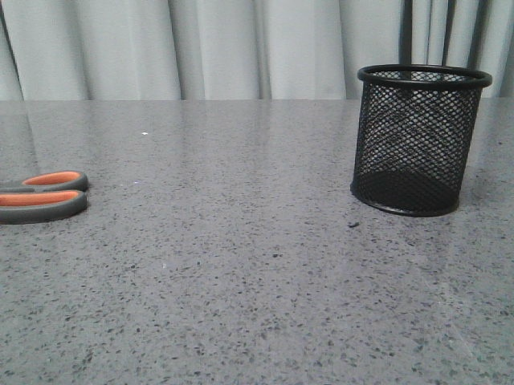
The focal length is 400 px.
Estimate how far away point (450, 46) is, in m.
0.673
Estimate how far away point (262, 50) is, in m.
0.698
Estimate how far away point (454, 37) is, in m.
0.666
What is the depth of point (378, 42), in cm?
67.4
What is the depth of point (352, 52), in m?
0.696
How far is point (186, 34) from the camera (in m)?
0.681
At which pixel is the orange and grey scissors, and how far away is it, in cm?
(51, 196), 30.4 cm
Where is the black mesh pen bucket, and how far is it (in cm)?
(416, 122), 26.3 cm
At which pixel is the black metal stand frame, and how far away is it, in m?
(405, 47), 0.765 m
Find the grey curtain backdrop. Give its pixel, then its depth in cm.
(50, 50), 63.8 cm
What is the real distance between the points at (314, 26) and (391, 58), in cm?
15.5
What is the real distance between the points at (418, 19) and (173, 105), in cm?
42.7
